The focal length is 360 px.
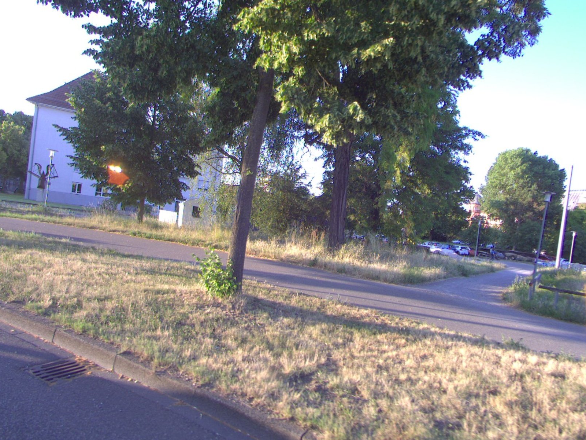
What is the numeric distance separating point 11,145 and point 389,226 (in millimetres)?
78745

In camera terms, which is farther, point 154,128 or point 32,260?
point 154,128

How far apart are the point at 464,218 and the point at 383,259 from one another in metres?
54.1

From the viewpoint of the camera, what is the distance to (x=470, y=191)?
62778mm

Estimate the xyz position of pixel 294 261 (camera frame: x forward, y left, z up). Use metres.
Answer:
(12.44, -0.06, -1.37)

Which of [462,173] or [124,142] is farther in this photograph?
[462,173]

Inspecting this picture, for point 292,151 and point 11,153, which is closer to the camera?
point 292,151

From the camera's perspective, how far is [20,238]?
10.7 meters

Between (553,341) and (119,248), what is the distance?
1135cm

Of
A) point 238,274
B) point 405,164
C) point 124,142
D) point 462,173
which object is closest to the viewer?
point 238,274

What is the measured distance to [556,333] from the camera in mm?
7196

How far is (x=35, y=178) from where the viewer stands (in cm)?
4545

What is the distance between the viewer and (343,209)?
1577 cm

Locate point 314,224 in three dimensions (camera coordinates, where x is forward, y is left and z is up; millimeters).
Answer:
(23068, -1384, -296)

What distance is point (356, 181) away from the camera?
980 inches

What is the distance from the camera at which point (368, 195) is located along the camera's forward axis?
76.6ft

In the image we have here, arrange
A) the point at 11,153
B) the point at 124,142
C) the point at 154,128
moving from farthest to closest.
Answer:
the point at 11,153 > the point at 154,128 > the point at 124,142

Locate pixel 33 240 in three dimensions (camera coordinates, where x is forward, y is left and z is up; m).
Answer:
(10.54, 7.48, -0.57)

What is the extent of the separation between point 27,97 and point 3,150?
35933 mm

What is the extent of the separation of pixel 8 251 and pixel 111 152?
8081mm

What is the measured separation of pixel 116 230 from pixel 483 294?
14476 millimetres

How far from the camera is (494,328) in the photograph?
274 inches

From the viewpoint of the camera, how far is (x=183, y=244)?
47.1 ft
